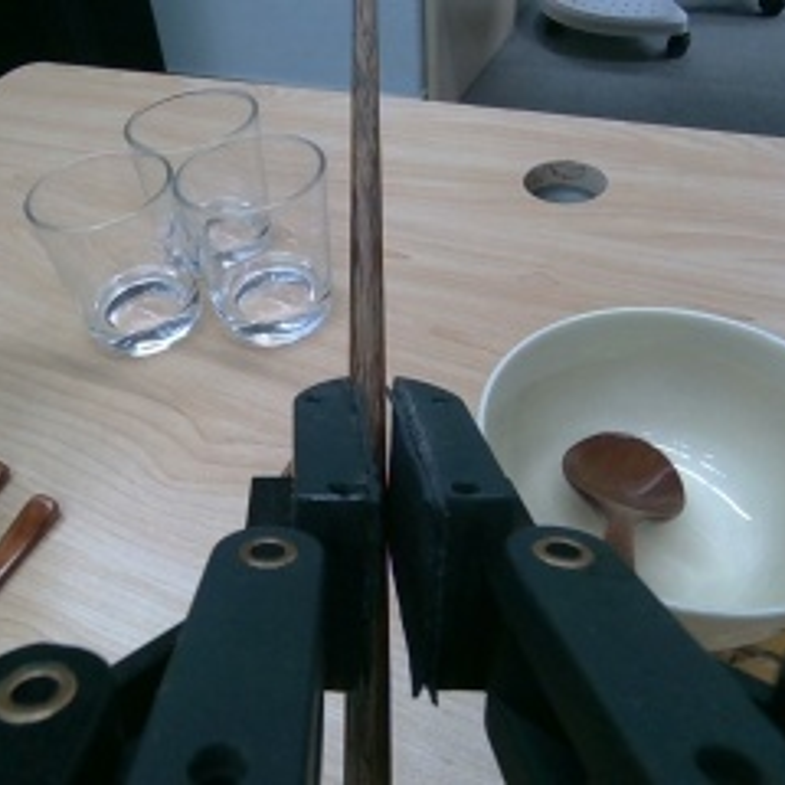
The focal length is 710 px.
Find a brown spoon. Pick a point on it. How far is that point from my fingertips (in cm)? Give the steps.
Where the fingertips would meet: pixel (364, 433), depth ~ 11.2 cm
Brown spoon: pixel (619, 472), depth ~ 26.0 cm
Forward = object depth - fingertip depth = 26.0 - 11.2 = 14.8 cm
Right of the fingertips ~ 10.6 cm
Down from the fingertips ~ 2.3 cm
Total distance = sqrt(forward**2 + right**2 + down**2) = sqrt(14.8**2 + 10.6**2 + 2.3**2) = 18.3 cm
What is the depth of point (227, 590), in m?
0.064
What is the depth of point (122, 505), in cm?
31.5
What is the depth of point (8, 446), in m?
0.349
